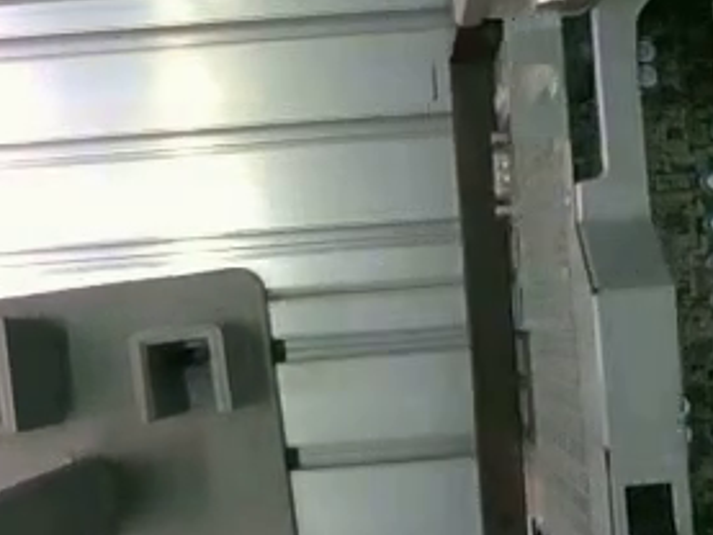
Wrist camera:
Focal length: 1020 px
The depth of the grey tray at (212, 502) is 36.6 cm.
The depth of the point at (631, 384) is 20.1 cm.
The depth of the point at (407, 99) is 37.6 cm.
